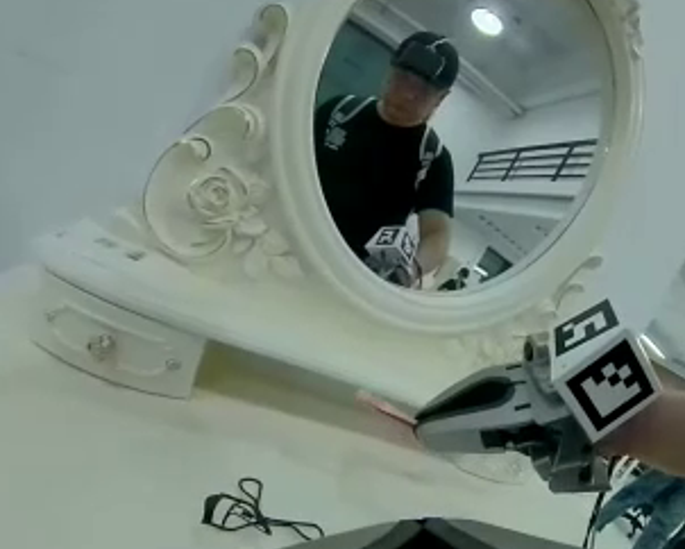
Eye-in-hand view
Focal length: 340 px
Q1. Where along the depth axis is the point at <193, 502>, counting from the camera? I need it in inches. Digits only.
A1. 8.7

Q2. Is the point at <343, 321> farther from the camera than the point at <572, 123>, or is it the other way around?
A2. point at <572, 123>

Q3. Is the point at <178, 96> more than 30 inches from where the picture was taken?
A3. No.

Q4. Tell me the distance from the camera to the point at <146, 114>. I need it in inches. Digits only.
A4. 16.5

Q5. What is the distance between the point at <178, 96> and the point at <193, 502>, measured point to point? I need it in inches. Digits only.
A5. 17.3

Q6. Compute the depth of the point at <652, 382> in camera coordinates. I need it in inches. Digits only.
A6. 6.6

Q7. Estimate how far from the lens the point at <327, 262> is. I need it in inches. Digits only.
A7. 17.6

